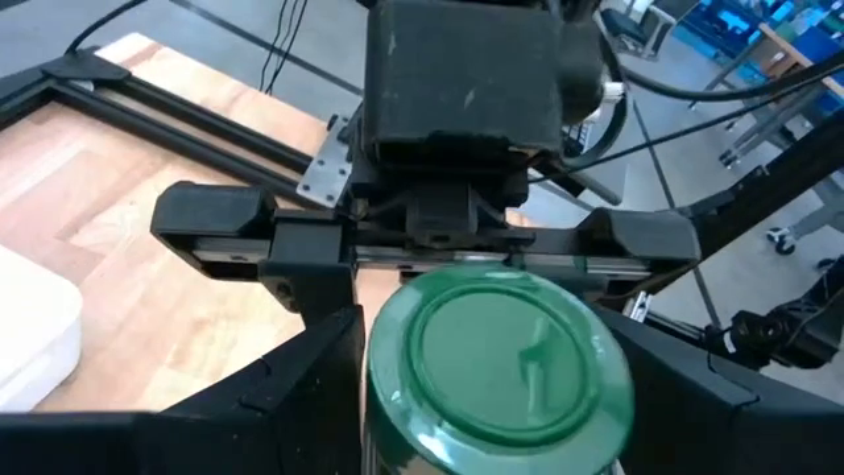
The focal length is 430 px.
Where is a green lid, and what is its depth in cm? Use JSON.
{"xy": [495, 359], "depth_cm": 7.1}
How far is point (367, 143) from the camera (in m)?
0.103
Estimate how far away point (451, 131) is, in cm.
9.7
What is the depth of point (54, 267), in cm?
36.9
